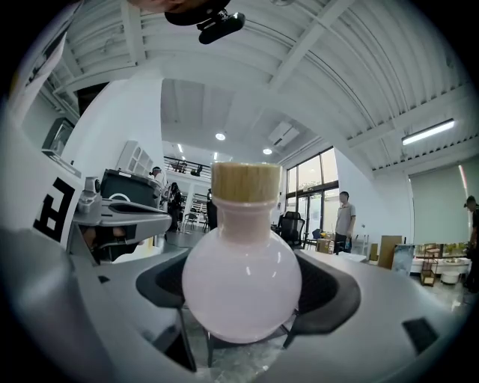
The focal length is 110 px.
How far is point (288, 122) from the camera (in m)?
4.684
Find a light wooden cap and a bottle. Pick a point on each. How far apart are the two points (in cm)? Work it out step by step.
Light wooden cap: at (235, 182), depth ≈ 6.3 cm
Bottle: at (242, 274), depth ≈ 5.9 cm
Gap across the image ≈ 5.5 cm
Depth gap = 6.3 − 5.9 = 0.4 cm
Distance = √(gap across the image² + depth gap²) = √(5.5² + 0.4²) = 5.5 cm
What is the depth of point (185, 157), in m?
6.680
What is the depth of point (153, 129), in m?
2.335
